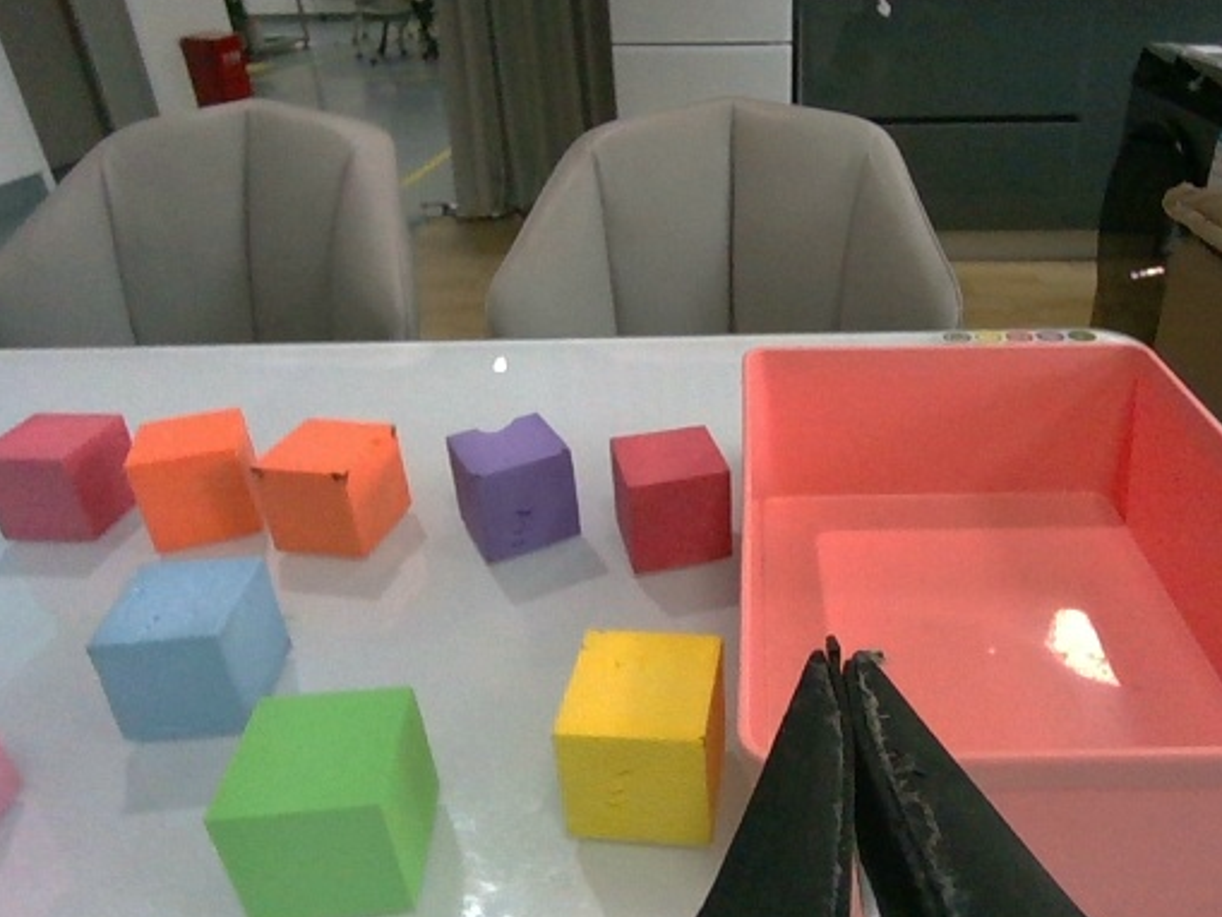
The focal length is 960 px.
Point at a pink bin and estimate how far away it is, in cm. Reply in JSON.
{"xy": [1201, 716], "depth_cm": 44.8}
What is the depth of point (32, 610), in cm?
54.5
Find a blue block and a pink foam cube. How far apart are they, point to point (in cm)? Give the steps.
Blue block: pixel (188, 649), depth: about 42.6 cm
Pink foam cube: pixel (49, 476), depth: about 57.9 cm
Offset across the image: about 18.8 cm
Depth offset = 57.9 - 42.6 = 15.3 cm
Total distance = sqrt(offset across the image^2 + depth offset^2) = sqrt(18.8^2 + 15.3^2) = 24.2 cm
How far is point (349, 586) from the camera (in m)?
0.559
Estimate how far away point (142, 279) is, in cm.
104.6
